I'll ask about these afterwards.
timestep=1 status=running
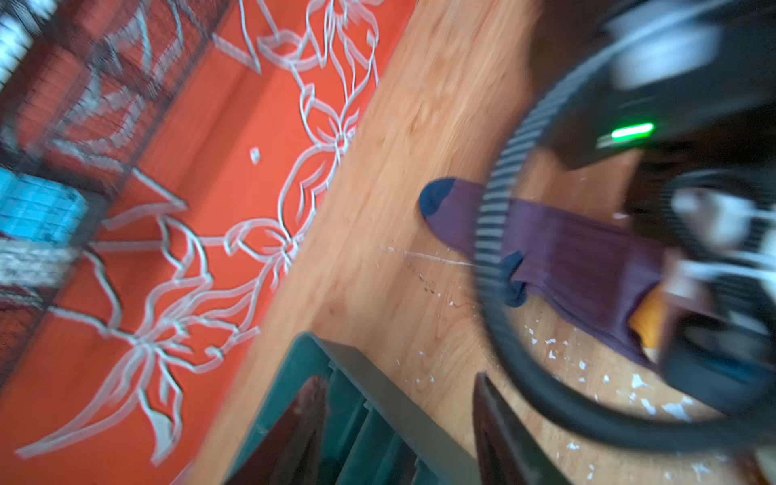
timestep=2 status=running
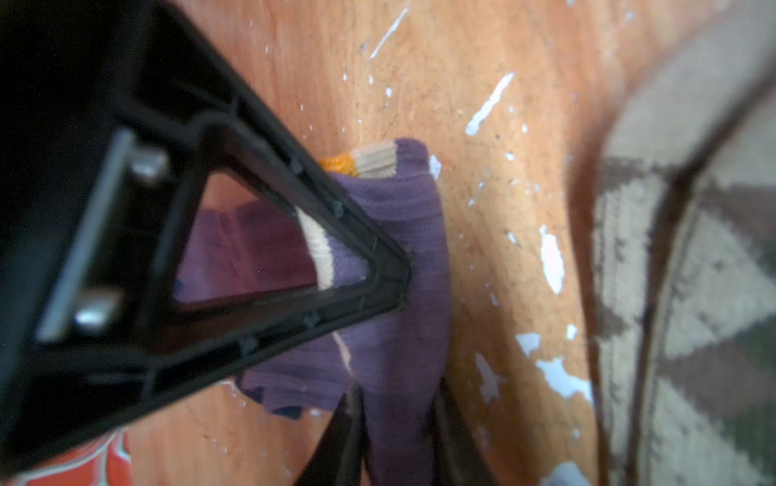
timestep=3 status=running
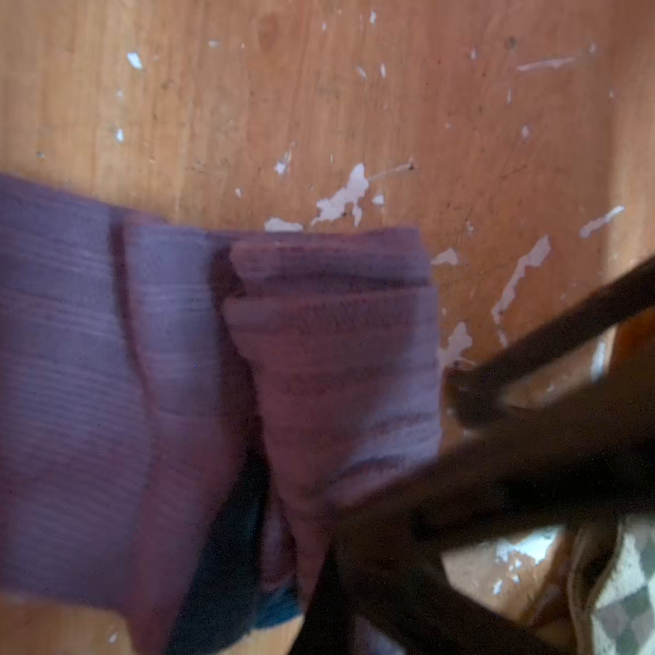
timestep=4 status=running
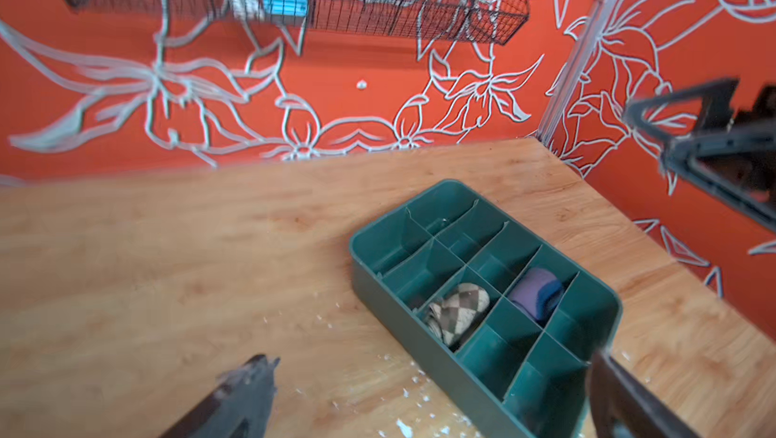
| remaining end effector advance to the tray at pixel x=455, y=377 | 15.5 cm |
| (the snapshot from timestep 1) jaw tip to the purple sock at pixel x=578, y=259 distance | 23.2 cm |
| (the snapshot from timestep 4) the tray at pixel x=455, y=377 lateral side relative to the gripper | right |
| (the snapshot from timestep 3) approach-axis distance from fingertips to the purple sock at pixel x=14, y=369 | 1.2 cm |
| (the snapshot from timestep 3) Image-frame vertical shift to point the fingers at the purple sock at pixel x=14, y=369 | up |
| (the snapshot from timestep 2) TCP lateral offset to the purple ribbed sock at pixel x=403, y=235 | right by 0.4 cm |
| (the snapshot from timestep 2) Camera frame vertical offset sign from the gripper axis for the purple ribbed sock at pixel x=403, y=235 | up |
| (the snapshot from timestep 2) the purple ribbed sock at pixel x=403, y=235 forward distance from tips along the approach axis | 1.8 cm |
